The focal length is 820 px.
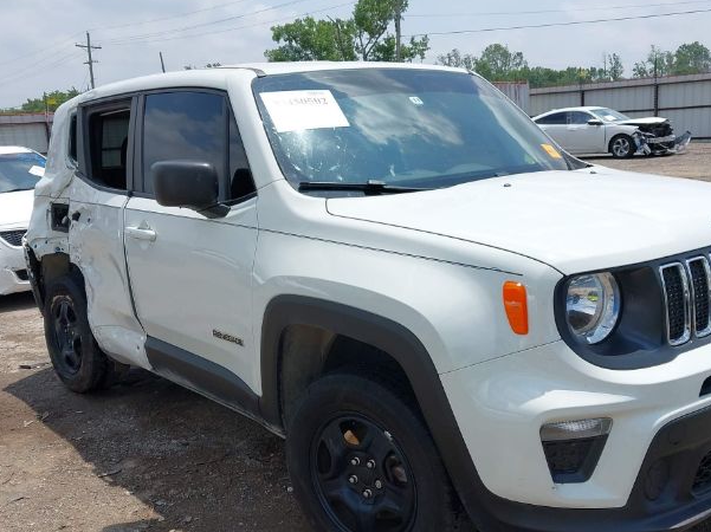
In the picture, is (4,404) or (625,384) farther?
(4,404)

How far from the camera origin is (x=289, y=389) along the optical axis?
3367 millimetres

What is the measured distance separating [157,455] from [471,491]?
2385 mm

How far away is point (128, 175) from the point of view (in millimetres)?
4394

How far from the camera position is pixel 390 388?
282 centimetres

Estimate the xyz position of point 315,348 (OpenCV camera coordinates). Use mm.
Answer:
(-164, 335, 3323)

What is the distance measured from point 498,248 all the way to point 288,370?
47.1 inches

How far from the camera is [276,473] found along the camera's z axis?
410 cm

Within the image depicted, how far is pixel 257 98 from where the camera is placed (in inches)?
142

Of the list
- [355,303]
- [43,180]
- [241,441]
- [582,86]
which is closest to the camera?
[355,303]

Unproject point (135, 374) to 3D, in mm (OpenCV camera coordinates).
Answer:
(-1582, 779, 5874)

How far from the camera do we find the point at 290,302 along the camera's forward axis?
3.09 m

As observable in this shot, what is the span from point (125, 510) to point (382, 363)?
1.68 m

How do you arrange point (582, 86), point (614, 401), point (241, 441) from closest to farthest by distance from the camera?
point (614, 401), point (241, 441), point (582, 86)

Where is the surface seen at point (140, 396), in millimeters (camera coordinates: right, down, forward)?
(-1427, 867, 5411)

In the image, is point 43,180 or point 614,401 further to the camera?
point 43,180

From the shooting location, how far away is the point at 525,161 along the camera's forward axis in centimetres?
383

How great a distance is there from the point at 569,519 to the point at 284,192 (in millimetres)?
1648

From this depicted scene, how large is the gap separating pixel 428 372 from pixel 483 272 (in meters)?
0.36

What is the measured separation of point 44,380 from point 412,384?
4.15 m

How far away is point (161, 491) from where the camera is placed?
402 cm

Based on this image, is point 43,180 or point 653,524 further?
point 43,180

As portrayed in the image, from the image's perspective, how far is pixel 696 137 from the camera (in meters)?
31.8
